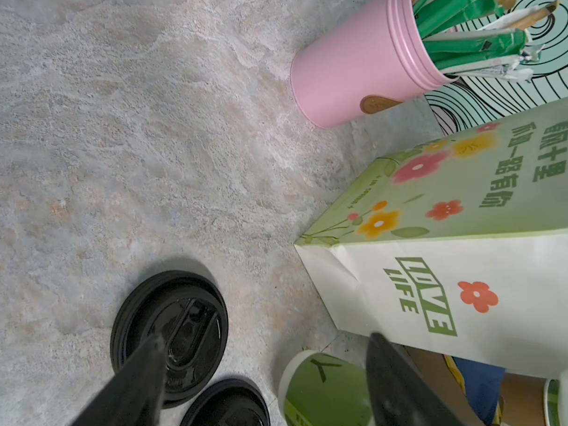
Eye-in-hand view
What is the lateral distance, with direction, from the gripper tips to the pink cup @ (364, 68)? Reply in plain English.
My estimate is 10.3cm right.
i need the depth for the lid @ (175, 305)
Reply in plain English.
Close to 23.2cm.
distance from camera to the pink cup @ (364, 68)? Reply in plain English.
About 31.5cm from the camera.
